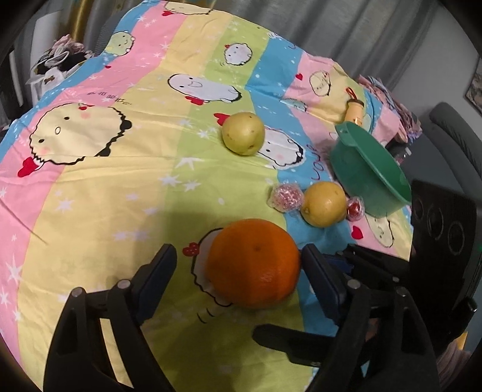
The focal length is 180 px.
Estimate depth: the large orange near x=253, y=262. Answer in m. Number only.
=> 0.099
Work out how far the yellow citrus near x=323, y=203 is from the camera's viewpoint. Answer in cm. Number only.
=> 17.7
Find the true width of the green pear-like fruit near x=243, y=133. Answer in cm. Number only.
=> 5.3
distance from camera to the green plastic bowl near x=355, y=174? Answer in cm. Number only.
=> 24.7
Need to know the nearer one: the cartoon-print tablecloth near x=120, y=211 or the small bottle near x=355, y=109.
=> cartoon-print tablecloth
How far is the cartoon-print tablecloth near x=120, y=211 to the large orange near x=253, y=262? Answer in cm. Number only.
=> 11.4
